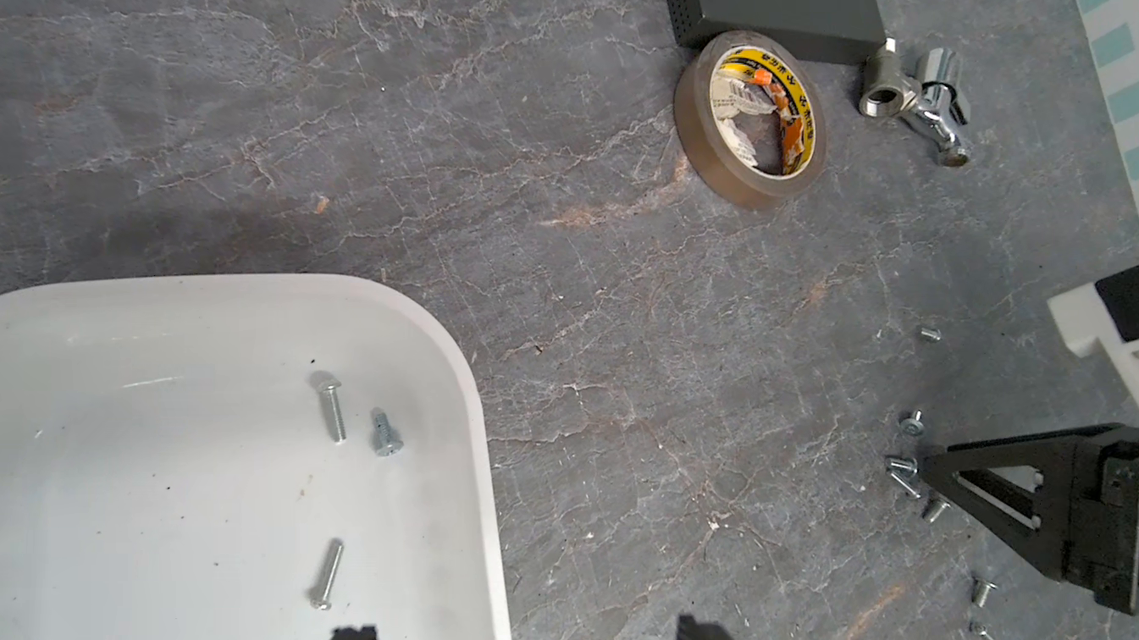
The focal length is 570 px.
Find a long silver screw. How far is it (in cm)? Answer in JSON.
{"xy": [328, 390], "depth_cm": 23.3}
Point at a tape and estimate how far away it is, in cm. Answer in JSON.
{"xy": [745, 97], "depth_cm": 34.4}
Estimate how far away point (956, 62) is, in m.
0.409
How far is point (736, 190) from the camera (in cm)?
32.7
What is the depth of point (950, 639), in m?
0.334
